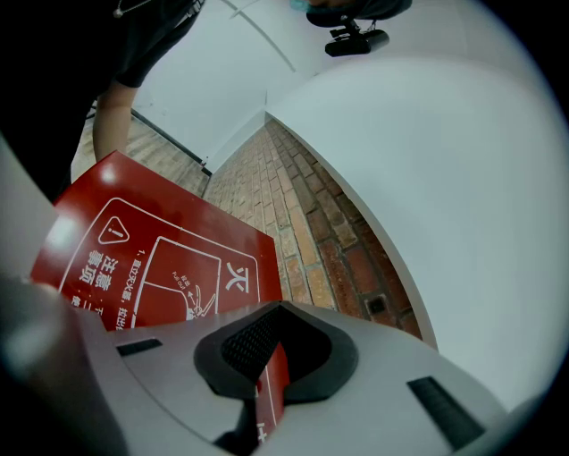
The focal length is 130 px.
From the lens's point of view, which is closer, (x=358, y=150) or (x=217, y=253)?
(x=217, y=253)

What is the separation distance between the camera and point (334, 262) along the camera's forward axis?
336mm

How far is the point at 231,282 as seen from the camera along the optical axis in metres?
0.096

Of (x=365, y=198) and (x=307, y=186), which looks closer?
(x=365, y=198)

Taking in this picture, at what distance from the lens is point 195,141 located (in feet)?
6.138

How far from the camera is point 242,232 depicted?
0.137 m

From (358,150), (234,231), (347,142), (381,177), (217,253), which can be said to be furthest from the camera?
(347,142)

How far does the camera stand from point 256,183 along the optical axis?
834 mm

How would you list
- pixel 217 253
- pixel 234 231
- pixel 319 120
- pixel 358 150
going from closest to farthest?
pixel 217 253 → pixel 234 231 → pixel 358 150 → pixel 319 120

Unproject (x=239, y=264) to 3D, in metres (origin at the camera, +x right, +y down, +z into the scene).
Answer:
(-0.039, 0.032, 0.112)

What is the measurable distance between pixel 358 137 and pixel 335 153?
0.258 feet

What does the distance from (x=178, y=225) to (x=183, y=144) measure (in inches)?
112.33

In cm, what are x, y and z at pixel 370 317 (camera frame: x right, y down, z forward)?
(18.5, 18.9, 22.6)

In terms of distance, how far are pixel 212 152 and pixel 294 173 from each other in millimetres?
2181

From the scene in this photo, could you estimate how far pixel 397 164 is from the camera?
20.0 centimetres

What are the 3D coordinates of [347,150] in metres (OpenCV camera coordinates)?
(0.154, -0.192, 0.295)

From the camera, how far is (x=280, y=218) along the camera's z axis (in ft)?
1.770

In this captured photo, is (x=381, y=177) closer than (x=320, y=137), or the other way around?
(x=381, y=177)

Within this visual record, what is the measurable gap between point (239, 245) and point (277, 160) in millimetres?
841

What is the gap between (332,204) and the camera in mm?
425

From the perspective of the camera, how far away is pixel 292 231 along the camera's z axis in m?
0.472

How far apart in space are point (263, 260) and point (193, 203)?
0.296 ft

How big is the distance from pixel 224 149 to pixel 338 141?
7.530 feet
